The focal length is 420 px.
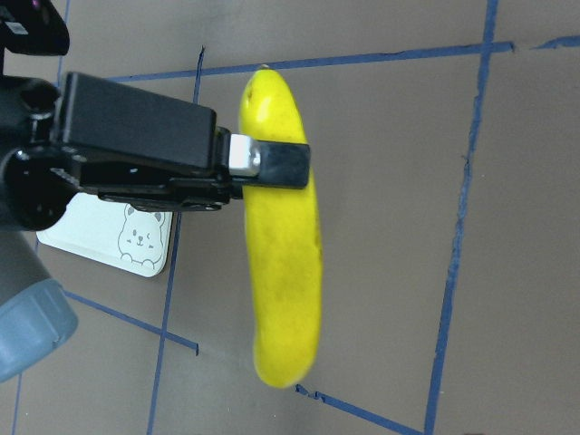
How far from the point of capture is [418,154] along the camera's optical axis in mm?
447

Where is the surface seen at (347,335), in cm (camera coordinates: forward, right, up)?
(47.8, 6.4, -13.7)

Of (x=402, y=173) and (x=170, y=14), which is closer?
(x=402, y=173)

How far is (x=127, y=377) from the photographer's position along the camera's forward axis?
0.677 m

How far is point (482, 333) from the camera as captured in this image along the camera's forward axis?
40.4 centimetres

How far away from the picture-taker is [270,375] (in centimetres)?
26.8

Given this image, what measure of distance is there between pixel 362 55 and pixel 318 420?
0.430 m

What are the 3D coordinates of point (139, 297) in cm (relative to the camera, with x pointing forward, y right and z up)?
(67.3, -24.4, -13.1)

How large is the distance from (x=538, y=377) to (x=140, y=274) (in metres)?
0.554

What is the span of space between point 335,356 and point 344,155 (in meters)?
0.235

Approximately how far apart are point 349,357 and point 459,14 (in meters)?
0.386

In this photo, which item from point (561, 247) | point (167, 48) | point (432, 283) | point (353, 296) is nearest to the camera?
point (561, 247)

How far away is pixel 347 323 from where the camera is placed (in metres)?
0.479

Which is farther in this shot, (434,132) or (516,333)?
(434,132)

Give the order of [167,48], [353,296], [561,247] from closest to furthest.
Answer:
[561,247] → [353,296] → [167,48]

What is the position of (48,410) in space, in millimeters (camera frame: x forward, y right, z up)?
(796, -463, -372)

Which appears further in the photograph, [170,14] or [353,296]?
[170,14]

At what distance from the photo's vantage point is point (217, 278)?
1.935 feet

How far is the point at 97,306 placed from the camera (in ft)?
2.400

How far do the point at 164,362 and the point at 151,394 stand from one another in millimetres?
59

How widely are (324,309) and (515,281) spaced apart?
0.673 ft

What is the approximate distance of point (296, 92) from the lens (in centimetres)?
53.5

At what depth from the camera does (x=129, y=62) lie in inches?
28.58
